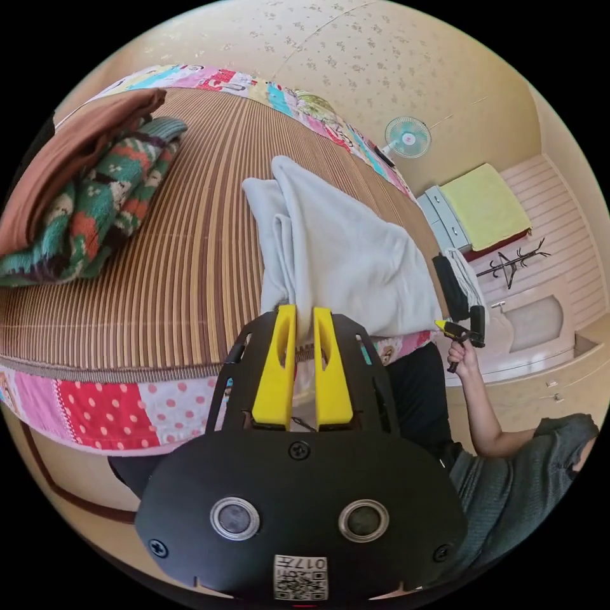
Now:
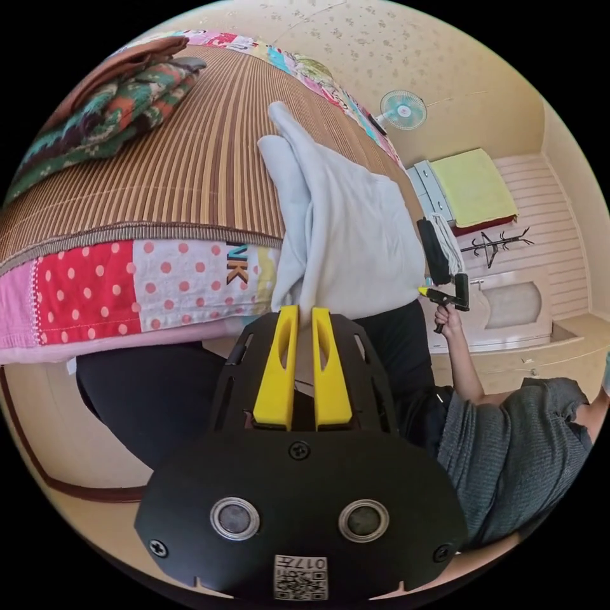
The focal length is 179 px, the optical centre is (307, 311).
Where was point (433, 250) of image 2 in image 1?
[451, 288]
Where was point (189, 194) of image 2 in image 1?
[178, 331]
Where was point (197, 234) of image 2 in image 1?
[191, 373]
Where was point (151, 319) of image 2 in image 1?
[166, 435]
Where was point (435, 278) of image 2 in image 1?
[455, 317]
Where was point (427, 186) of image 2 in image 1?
[440, 212]
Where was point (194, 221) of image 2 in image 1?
[187, 362]
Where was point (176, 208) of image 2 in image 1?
[168, 349]
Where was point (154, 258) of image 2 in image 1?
[159, 397]
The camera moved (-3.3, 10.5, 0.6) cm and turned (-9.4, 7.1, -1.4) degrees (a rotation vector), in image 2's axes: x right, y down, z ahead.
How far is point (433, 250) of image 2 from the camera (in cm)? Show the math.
In image 1: (451, 288)
Lens distortion: too large to triangulate
Estimated depth ≈ 81.7 cm
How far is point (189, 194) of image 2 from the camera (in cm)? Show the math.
In image 1: (178, 331)
Lens distortion: too large to triangulate
Estimated depth ≈ 13.0 cm
